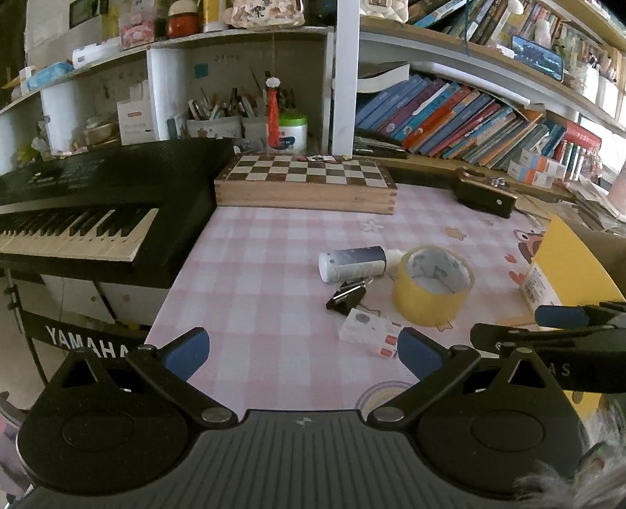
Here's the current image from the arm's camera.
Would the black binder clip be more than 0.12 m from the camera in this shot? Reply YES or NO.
YES
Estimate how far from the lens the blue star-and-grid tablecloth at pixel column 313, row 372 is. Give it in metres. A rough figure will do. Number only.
not visible
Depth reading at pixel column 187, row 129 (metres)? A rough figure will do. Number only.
0.66
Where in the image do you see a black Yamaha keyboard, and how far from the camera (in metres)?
column 90, row 208, 0.42 m
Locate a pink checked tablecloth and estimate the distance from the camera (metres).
column 254, row 282, 0.32 m
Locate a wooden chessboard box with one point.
column 305, row 186
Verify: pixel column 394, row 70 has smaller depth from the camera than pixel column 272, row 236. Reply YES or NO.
NO
